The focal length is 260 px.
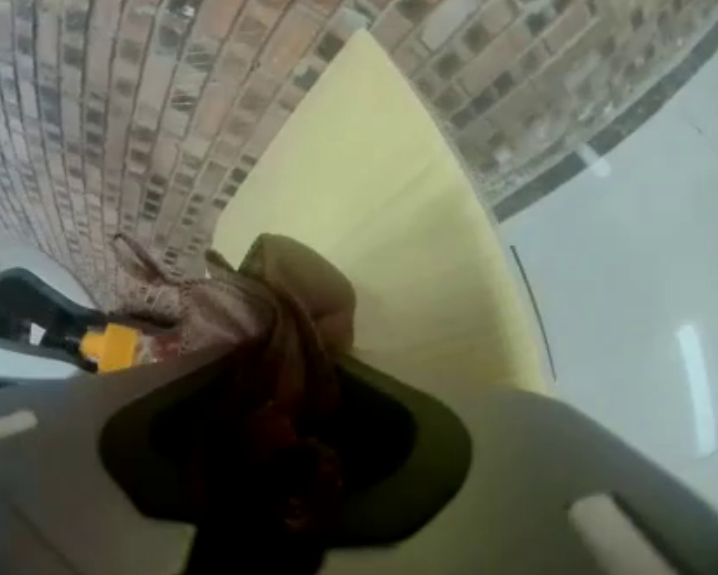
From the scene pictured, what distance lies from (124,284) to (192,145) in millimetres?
1209

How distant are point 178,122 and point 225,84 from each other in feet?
0.465

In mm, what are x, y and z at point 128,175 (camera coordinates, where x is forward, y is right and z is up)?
(456, -578, 258)

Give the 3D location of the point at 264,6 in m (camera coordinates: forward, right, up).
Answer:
(0.219, -0.112, 0.395)

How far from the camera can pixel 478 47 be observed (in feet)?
1.101

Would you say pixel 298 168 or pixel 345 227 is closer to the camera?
pixel 345 227

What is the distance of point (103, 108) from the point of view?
280mm

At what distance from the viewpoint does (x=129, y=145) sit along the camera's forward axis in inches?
14.94

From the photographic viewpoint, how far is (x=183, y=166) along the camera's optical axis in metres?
0.474

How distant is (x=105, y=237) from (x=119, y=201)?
0.312 metres

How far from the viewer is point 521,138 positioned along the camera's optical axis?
0.545 m

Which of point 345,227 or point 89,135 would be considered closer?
point 345,227

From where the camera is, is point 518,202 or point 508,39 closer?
point 508,39

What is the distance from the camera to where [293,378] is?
86 mm

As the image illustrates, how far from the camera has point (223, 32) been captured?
9.37 inches

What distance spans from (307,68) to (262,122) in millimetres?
143

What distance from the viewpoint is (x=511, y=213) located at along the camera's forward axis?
83.8cm

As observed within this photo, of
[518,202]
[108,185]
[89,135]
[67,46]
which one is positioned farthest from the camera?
[518,202]

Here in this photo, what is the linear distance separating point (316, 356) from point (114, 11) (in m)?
0.545

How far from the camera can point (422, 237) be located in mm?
170

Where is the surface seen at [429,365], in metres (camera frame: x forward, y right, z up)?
(0.152, 0.039, -0.043)

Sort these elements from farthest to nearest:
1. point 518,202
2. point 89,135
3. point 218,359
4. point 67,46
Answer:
1. point 518,202
2. point 89,135
3. point 67,46
4. point 218,359
